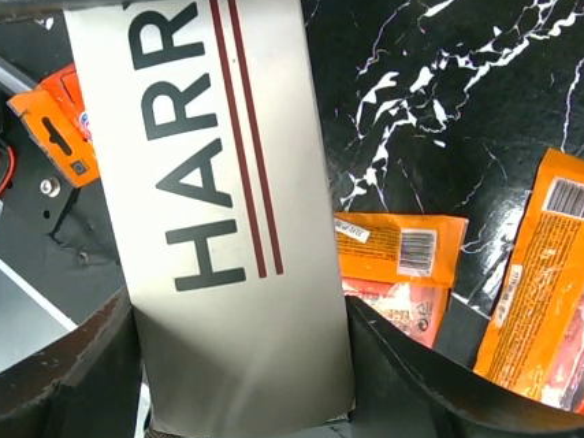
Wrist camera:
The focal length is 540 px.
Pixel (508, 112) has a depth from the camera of 28.3cm.
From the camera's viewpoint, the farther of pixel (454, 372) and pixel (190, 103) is pixel (190, 103).
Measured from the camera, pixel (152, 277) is 11.9cm away.
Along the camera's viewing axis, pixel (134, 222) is 11.7cm out.
